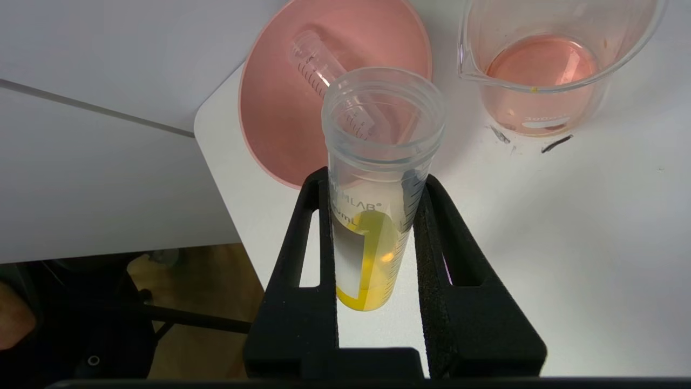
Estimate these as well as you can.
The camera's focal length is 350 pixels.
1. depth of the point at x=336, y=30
From the lens, the point at x=336, y=30 is about 11 inches away.
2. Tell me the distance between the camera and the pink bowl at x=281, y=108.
The distance between the lens and the pink bowl at x=281, y=108 is 12 inches.
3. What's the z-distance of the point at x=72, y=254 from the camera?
The camera sees the point at x=72, y=254 at a depth of 24 inches.
